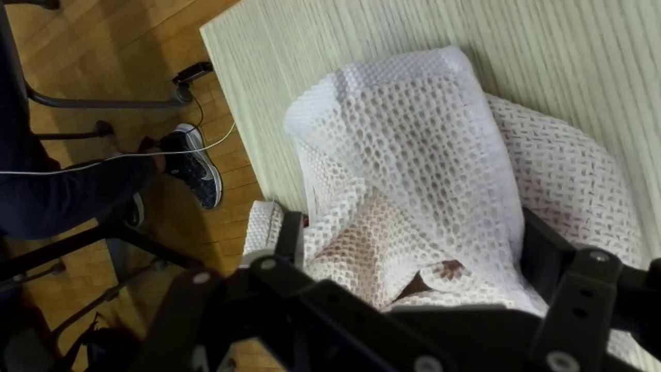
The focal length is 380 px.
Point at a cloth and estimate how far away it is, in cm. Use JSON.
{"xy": [427, 156], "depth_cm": 16.0}
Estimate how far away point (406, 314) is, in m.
0.094
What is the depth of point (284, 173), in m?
0.270
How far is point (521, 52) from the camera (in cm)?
19.0
